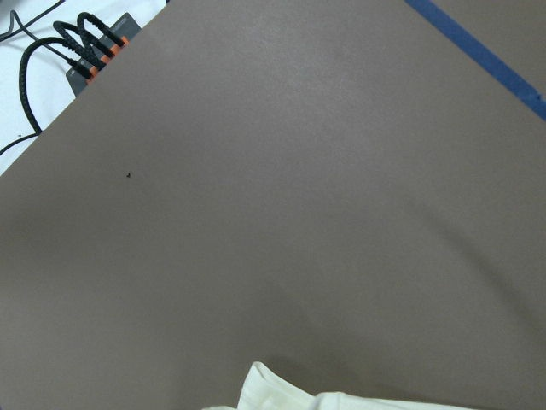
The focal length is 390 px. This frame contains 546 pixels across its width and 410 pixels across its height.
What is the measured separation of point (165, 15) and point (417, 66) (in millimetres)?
182

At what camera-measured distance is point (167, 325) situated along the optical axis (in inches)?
10.21

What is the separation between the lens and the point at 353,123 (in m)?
0.245

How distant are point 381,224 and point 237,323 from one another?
10.8 cm

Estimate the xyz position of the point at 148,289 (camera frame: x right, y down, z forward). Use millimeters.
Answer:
(-85, 58, 266)

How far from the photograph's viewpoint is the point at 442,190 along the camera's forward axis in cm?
22.8

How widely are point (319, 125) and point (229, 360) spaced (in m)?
0.158

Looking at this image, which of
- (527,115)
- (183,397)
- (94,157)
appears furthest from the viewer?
(94,157)

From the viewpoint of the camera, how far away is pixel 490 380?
0.210 m

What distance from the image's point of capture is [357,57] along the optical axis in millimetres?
250

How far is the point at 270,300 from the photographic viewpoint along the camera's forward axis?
24.5 centimetres

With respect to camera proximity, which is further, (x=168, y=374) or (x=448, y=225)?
(x=168, y=374)

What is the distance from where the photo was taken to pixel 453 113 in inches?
9.12

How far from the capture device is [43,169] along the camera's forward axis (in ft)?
0.980

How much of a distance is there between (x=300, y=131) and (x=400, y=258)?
9.9 cm

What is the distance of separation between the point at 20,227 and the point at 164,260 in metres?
0.124

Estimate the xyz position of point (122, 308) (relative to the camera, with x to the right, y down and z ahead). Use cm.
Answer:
(-10.3, 7.2, 26.9)

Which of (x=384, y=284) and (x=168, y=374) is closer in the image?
(x=384, y=284)

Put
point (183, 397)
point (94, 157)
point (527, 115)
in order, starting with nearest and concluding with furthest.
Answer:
1. point (527, 115)
2. point (183, 397)
3. point (94, 157)

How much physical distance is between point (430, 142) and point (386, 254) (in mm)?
71

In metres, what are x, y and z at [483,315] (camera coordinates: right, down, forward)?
(0.114, 0.061, 0.215)

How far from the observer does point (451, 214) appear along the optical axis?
225 mm
